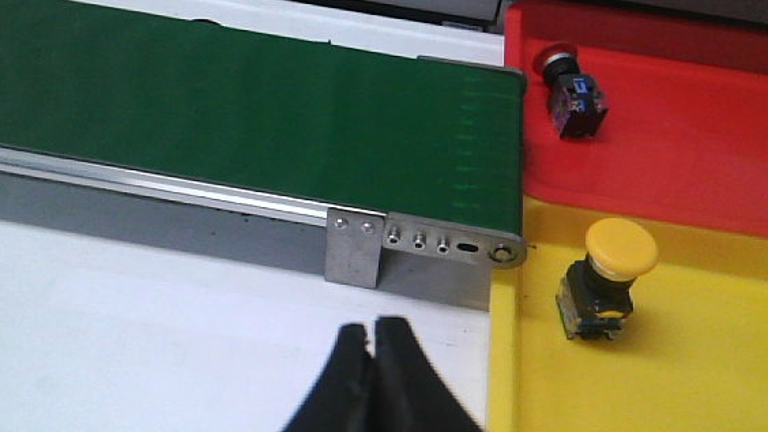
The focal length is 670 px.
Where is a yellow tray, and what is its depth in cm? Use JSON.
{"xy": [669, 427], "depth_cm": 37.1}
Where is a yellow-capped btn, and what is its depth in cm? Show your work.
Pixel: (594, 300)
Endpoints: (576, 336), (633, 222)
Size in pixels = √((633 − 576)² + (336 − 222)²) = 127 px
Physical size ≈ 7.6 cm
Distance from the camera = focal length × physical size / size in pixels = 670 × 7.6 / 127 = 40.1 cm
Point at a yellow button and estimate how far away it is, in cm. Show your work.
Pixel: (621, 247)
Endpoints: (606, 218), (635, 276)
Size in pixels = √((635 − 606)² + (276 − 218)²) = 65 px
Physical size ≈ 3.6 cm
Distance from the camera = focal length × physical size / size in pixels = 670 × 3.6 / 65 = 37.1 cm
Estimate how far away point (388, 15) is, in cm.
64.9
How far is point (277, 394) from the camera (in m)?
0.38
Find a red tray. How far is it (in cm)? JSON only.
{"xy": [700, 145], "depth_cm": 53.3}
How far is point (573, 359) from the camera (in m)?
0.40
